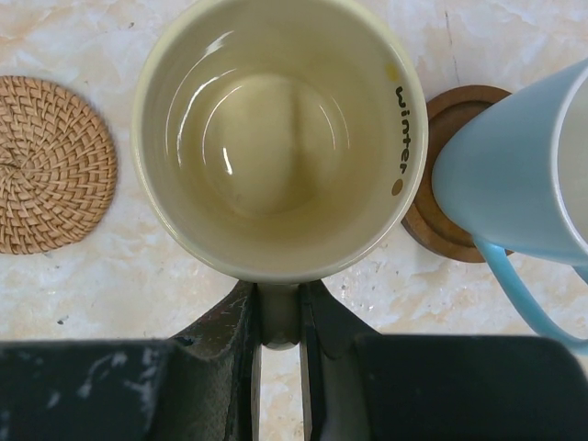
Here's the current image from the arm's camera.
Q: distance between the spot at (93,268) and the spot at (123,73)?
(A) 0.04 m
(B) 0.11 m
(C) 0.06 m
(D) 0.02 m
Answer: (B)
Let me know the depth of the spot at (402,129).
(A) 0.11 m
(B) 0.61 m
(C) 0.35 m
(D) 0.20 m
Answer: (A)
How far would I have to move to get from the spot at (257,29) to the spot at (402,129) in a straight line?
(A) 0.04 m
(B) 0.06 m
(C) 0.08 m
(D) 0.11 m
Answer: (B)
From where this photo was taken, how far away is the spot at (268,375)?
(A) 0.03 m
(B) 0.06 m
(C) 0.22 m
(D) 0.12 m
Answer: (C)
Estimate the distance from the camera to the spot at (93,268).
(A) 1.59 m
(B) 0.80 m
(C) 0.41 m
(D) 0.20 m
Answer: (D)
